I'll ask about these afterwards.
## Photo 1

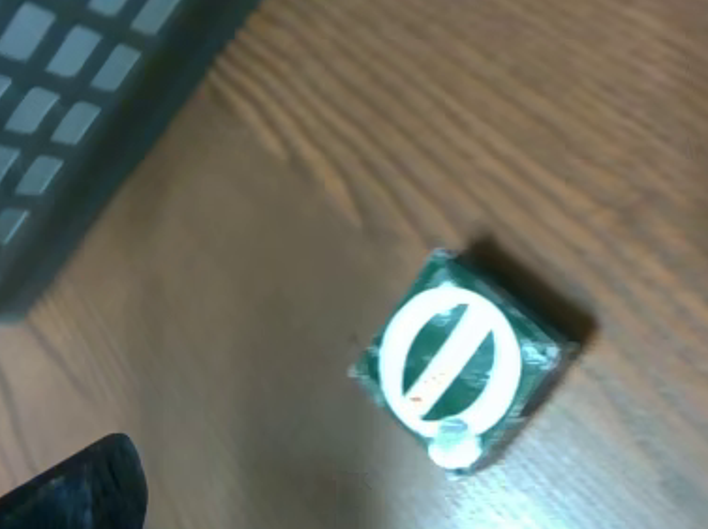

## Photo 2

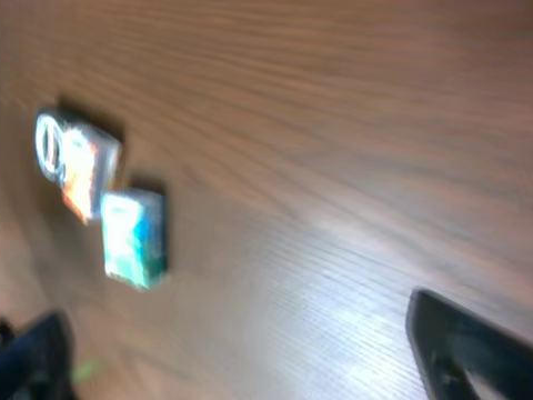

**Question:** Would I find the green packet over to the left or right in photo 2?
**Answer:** left

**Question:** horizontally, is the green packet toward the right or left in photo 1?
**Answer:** right

